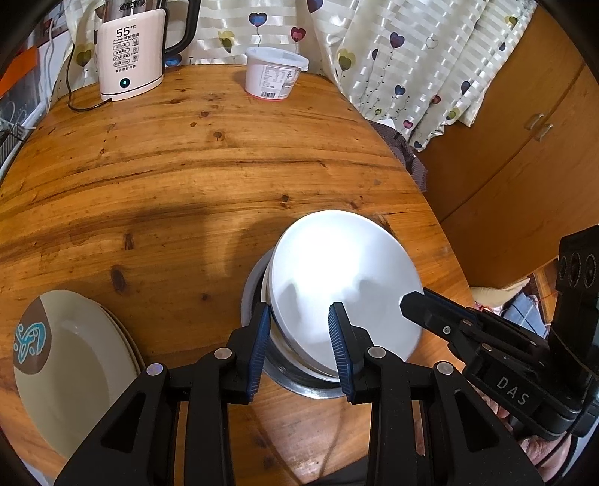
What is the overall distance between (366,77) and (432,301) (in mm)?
717

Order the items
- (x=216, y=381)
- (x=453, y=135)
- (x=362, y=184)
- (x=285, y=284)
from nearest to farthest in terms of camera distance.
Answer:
(x=216, y=381) → (x=285, y=284) → (x=362, y=184) → (x=453, y=135)

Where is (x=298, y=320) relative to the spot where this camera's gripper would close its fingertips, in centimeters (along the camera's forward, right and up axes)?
(0.3, 0.1, -0.7)

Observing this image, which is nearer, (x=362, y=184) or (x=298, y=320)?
(x=298, y=320)

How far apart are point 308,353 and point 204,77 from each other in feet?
1.75

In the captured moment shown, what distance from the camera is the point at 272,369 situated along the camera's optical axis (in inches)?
5.31

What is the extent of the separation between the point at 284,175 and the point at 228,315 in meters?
0.18

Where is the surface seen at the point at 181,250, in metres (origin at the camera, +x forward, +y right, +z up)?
(0.192, -0.107, 0.000)

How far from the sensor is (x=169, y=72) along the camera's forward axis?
1.136 feet

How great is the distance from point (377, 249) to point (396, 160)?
0.30 m

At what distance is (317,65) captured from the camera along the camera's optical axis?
20.29 inches

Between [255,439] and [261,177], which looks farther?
[261,177]

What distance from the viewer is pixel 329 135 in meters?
0.35

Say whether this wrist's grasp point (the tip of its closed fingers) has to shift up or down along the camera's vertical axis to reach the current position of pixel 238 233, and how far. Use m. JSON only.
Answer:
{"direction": "up", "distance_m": 0.052}

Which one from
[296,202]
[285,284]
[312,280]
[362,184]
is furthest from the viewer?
[362,184]

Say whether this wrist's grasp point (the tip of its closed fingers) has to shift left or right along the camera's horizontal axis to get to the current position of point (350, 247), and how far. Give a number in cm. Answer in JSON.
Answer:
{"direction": "right", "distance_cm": 4.0}

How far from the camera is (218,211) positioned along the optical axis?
8.74 inches

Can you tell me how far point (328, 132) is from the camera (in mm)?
354

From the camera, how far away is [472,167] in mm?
697

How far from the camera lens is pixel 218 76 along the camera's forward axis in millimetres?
371

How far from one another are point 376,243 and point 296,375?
0.364 ft

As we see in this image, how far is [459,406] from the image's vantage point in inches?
1.89

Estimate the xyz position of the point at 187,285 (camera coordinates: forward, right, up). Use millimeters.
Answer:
(180, -94, -30)

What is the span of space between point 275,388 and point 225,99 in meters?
0.43

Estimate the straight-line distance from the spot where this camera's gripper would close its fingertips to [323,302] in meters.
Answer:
0.03

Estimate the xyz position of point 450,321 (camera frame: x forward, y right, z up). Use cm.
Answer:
(11.4, 9.4, -4.3)

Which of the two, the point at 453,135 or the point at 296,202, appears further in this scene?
the point at 453,135
